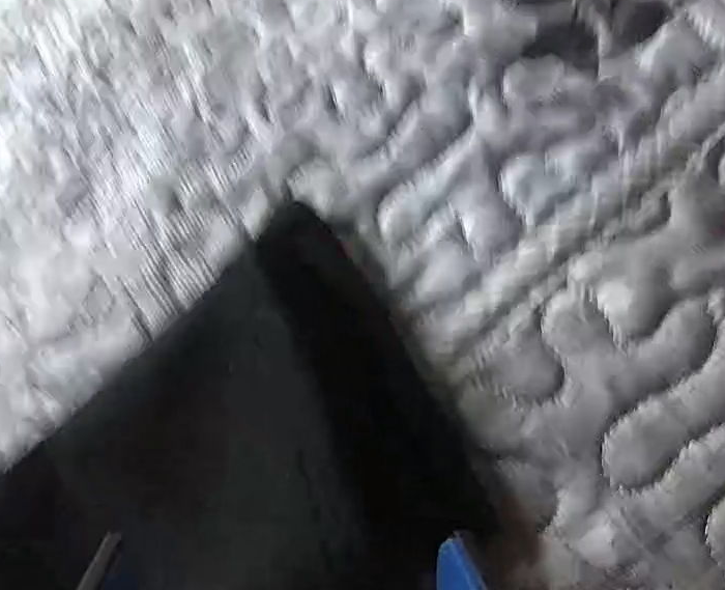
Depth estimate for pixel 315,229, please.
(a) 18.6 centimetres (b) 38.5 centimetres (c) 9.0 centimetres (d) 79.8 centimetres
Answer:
a
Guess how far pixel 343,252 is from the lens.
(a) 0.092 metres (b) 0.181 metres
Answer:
b
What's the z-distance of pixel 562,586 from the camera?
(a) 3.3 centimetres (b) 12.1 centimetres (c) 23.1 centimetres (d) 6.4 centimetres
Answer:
b
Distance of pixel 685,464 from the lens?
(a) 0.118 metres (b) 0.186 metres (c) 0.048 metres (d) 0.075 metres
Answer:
a
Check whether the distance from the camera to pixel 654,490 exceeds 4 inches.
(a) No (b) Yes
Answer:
b
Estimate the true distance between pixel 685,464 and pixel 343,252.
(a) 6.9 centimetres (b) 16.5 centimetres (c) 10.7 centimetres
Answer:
c
